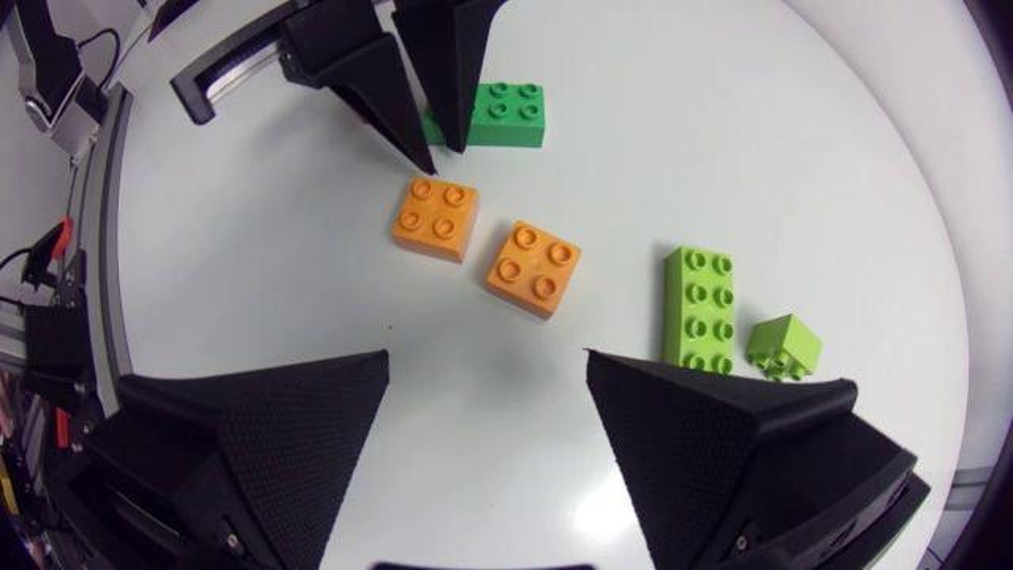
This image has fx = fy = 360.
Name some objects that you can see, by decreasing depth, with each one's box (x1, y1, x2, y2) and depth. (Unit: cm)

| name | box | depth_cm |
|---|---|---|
| lime green toy brick | [423, 82, 546, 147] | 17.1 |
| orange toy brick | [393, 177, 478, 263] | 15.7 |
| orange toy brick | [486, 220, 581, 318] | 15.0 |
| lime green toy brick | [662, 247, 734, 374] | 14.1 |
| lime green toy brick | [747, 314, 821, 382] | 12.7 |

